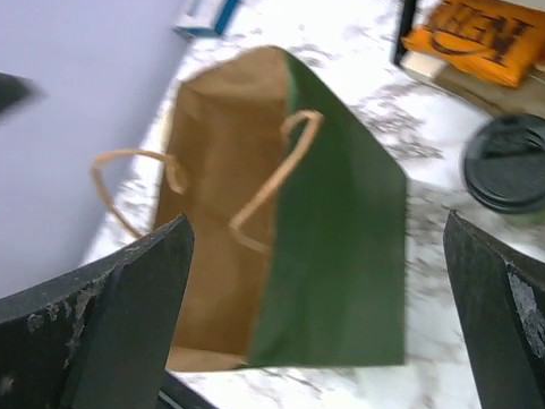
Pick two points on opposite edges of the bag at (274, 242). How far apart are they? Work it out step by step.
True span: about 24.6 cm
Endpoints: (206, 69), (323, 365)
Span in pixels = sqrt((323 - 206)^2 + (365 - 69)^2) = 318 px
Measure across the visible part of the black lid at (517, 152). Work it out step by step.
True span: about 8.2 cm
Endpoints: (517, 114), (517, 212)
Span in pixels = 212 - 114 = 98 px
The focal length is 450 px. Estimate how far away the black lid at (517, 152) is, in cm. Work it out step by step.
Distance from the camera = focal length * true span / span in pixels = 450 * 8.2 / 98 = 37.7 cm
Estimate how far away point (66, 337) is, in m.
0.08
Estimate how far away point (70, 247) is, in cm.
77.8
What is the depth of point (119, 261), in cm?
10.7
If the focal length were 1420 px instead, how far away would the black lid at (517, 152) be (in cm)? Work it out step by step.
Distance from the camera = focal length * true span / span in pixels = 1420 * 8.2 / 98 = 118.8 cm
